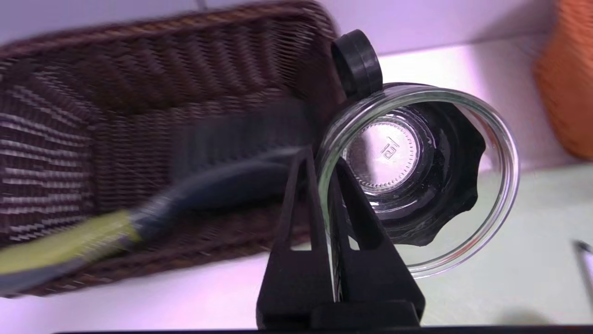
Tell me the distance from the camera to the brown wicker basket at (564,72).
about 29.8 cm
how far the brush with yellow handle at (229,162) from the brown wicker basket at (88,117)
about 18.0 cm
